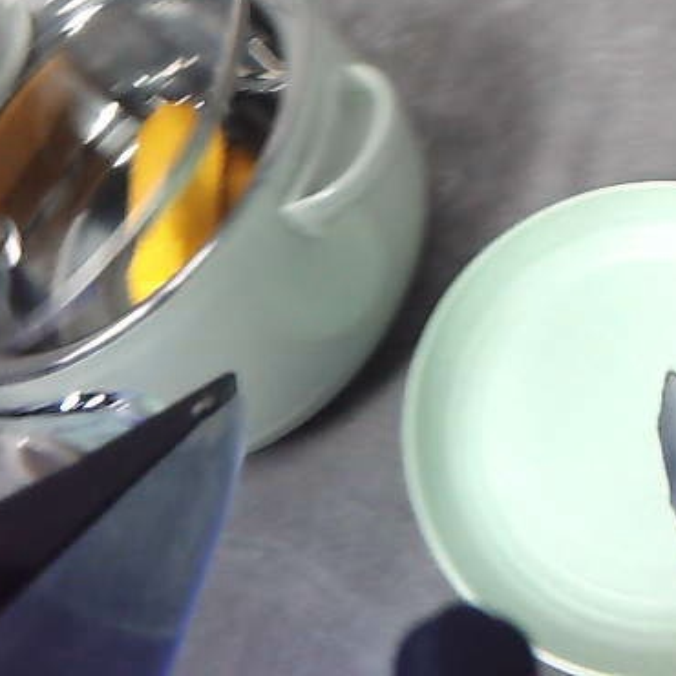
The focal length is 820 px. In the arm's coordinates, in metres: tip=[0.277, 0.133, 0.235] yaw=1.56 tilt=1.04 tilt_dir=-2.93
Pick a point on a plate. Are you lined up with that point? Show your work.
Plate: pixel (634, 282)
Where the gripper would land, going straight down: (660, 640)
Gap right in the picture ≈ 0.010 m, ignoring height (the point only appears left of the landing spot because of the viewpoint)
Gap up in the picture ≈ 0.144 m
Picture right, in the arm's axes = (cos(yaw), sin(yaw)) = (cos(1.56), sin(1.56)) = (0.011, 1.000)
Picture up, in the arm's axes = (-sin(yaw), cos(yaw)) = (-1.000, 0.011)
Move = gap right × picture right + gap up × picture up = 0.010 × (0.011, 1.000) + 0.144 × (-1.000, 0.011) = (-0.144, 0.012) m
Target = tip + move = (0.277, 0.133) + (-0.144, 0.012) = (0.133, 0.145) m
Length of the move = √((-0.144)² + 0.012²) = 0.144 m
Lined up (within 0.02 m)? 0.144 ≥ 0.02, so no
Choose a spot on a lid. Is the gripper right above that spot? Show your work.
Lid: pixel (10, 196)
Where the gripper would land, going straight down: (660, 640)
Gap right in the picture ≈ -0.298 m
Gap up in the picture ≈ 0.218 m
Picture right, in the arm's axes = (cos(yaw), sin(yaw)) = (cos(1.56), sin(1.56)) = (0.011, 1.000)
Picture up, in the arm's axes = (-sin(yaw), cos(yaw)) = (-1.000, 0.011)
Move = gap right × picture right + gap up × picture up = -0.298 × (0.011, 1.000) + 0.218 × (-1.000, 0.011) = (-0.221, -0.296) m
Target = tip + move = (0.277, 0.133) + (-0.221, -0.296) = (0.056, -0.163) m
Length of the move = √((-0.221)² + (-0.296)²) = 0.369 m
Lined up (within 0.02 m)? 0.369 ≥ 0.02, so no
